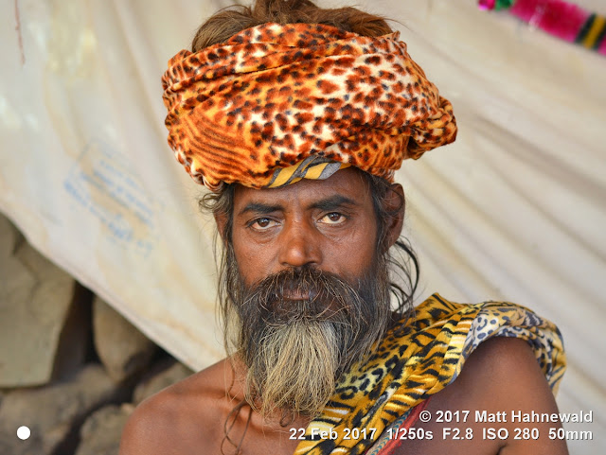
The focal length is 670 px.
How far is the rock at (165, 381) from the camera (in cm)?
357.2
